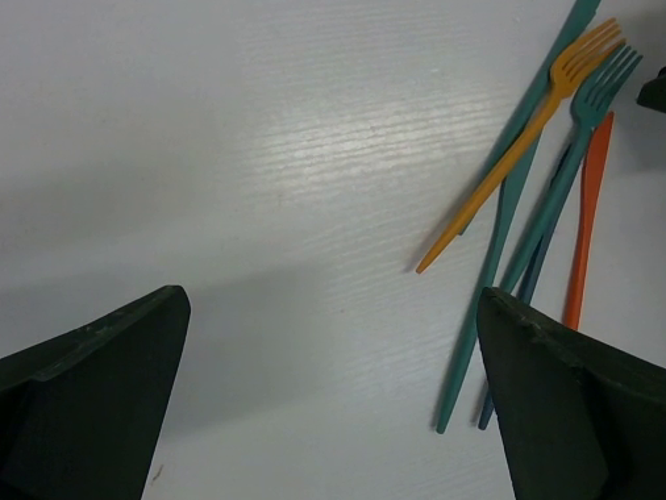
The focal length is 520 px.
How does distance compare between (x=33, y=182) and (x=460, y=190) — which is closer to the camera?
(x=33, y=182)

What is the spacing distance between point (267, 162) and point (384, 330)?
10.9 centimetres

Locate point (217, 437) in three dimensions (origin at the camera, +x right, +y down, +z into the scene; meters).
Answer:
(-0.059, 0.096, 0.267)

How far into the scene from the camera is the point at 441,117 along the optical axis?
10.77 inches

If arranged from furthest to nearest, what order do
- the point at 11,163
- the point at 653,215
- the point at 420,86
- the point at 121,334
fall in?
the point at 653,215, the point at 420,86, the point at 11,163, the point at 121,334

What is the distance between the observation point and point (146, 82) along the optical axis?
0.24m

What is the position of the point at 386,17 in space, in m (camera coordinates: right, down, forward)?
(0.027, -0.119, 0.260)

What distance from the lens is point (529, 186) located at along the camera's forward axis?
29.1cm

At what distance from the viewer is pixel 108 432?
10.4cm

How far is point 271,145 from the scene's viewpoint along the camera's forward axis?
25.5 cm

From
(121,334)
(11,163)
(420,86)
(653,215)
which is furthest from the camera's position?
(653,215)

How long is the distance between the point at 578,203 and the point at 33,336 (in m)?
0.30

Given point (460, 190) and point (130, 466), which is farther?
point (460, 190)

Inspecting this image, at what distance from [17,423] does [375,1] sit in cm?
24.7

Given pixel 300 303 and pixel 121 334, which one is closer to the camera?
pixel 121 334

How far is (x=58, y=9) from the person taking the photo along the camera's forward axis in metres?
0.23

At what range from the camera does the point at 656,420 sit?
6.3cm

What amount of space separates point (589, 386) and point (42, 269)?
0.23 meters

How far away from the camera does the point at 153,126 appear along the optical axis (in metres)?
0.24

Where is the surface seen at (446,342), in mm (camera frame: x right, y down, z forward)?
(65, 53, 291)

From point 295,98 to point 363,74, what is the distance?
0.04 meters

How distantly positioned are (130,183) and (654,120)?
30.4 centimetres

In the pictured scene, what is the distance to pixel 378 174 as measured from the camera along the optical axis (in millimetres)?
269
